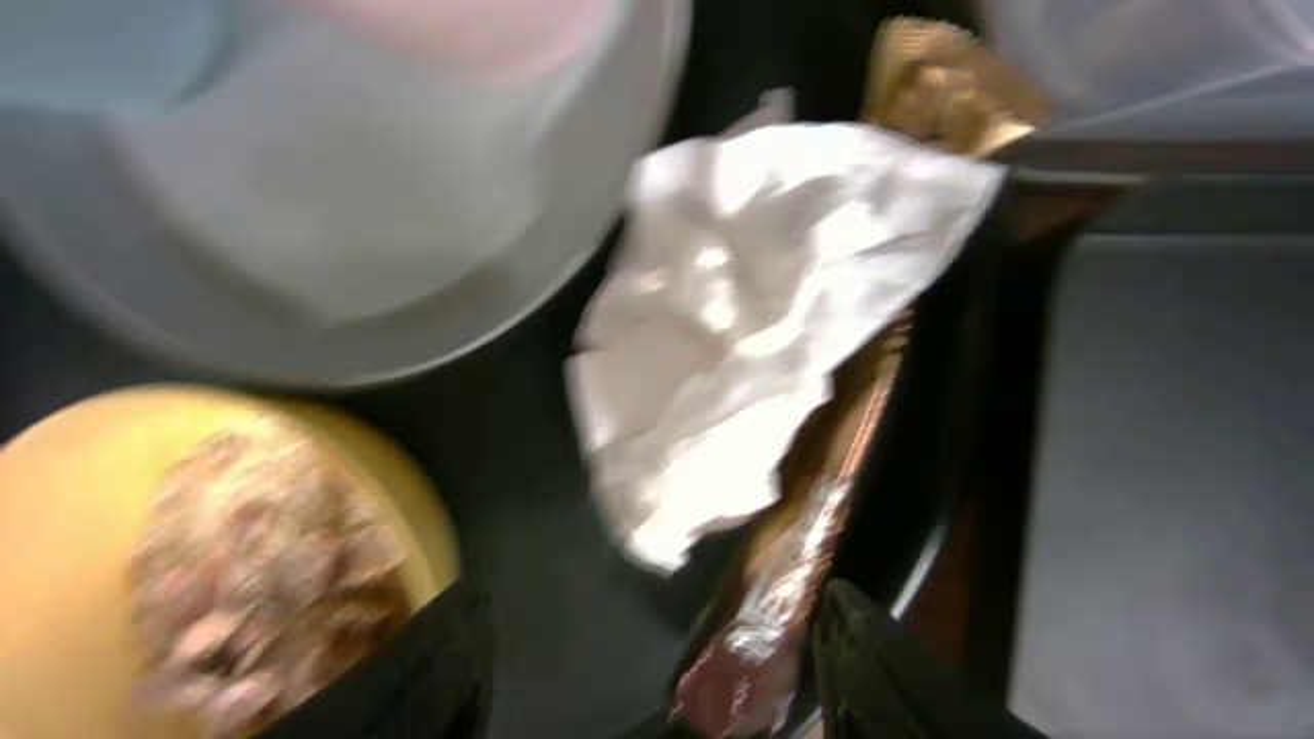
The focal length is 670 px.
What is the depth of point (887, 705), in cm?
6.7
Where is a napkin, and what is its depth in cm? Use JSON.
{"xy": [805, 218], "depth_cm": 12.6}
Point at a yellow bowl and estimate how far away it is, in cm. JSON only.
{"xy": [85, 464], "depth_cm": 15.8}
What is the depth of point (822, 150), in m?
0.125
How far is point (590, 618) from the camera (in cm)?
19.7
